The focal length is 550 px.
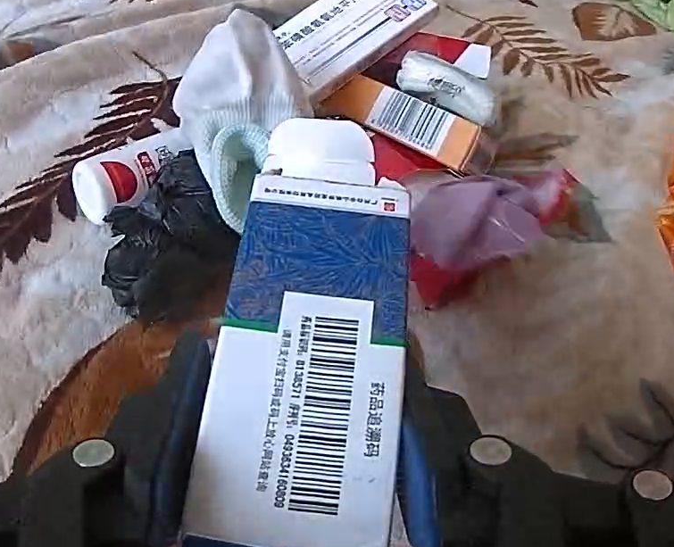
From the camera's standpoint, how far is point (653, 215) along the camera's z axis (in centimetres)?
28.1

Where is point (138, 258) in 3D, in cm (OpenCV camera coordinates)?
(-7.2, -0.5, 19.0)

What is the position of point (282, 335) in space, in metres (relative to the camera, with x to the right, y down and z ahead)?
(-0.010, 0.011, 0.099)

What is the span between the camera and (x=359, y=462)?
88 millimetres

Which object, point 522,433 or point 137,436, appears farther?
point 522,433

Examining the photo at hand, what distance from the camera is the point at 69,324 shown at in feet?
0.62

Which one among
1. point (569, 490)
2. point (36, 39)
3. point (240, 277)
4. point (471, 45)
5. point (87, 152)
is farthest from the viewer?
point (36, 39)

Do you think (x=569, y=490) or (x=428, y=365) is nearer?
(x=569, y=490)

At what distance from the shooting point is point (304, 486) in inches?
3.37

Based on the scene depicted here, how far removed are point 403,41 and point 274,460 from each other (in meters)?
0.26

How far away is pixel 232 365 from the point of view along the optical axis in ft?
0.31

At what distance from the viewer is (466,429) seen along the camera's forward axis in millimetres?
91

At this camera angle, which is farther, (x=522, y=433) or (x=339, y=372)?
(x=522, y=433)

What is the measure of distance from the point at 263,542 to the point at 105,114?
0.27 m

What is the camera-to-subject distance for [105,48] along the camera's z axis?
309mm

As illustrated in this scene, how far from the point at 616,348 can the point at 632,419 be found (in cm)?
3.5

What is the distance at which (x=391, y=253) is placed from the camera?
0.11m

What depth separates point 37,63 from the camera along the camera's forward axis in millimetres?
283

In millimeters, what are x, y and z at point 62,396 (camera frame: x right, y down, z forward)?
(-94, 45, 171)

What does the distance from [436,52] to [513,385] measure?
0.601ft

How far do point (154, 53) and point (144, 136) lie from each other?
0.306ft

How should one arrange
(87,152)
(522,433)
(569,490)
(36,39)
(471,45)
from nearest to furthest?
1. (569,490)
2. (522,433)
3. (87,152)
4. (471,45)
5. (36,39)

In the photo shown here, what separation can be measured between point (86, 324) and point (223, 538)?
5.43 inches
